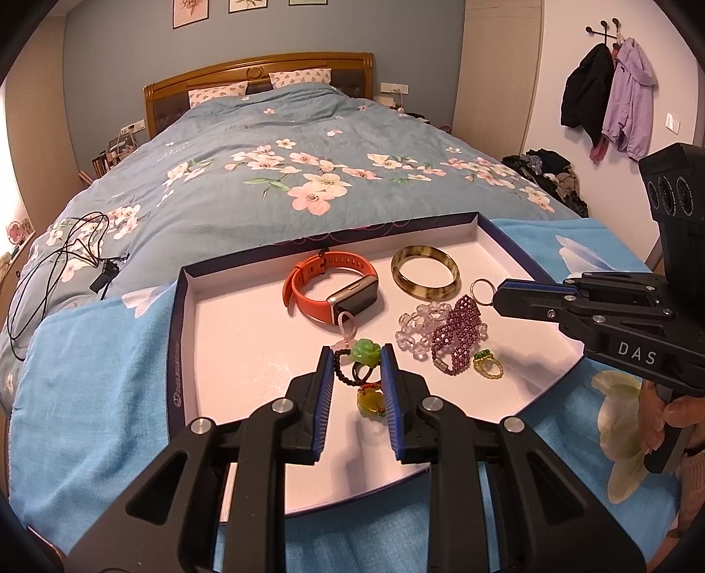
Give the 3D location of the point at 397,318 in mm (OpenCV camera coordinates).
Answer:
(31, 26, 202)

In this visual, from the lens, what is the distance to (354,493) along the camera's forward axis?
0.371 feet

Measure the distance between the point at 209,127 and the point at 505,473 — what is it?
152.6 cm

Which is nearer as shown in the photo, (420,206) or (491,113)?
(420,206)

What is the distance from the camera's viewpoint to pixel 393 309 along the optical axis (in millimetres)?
208

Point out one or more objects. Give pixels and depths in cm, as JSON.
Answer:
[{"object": "box lid", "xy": [185, 309], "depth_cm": 17.8}]

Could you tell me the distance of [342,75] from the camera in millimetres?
1581

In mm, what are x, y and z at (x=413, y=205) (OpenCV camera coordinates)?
(102, -140, 465)

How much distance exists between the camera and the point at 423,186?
1.849 feet

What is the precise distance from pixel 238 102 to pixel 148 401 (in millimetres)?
1834

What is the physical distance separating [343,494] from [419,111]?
8.663 feet

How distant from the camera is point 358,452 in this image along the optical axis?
5.17 inches

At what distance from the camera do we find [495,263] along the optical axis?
257 mm

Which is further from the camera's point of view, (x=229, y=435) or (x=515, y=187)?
(x=515, y=187)

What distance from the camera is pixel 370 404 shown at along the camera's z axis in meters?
0.143

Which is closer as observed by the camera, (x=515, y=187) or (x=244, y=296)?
(x=244, y=296)

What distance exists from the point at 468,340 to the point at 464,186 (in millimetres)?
551

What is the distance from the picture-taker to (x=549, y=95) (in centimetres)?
111.2
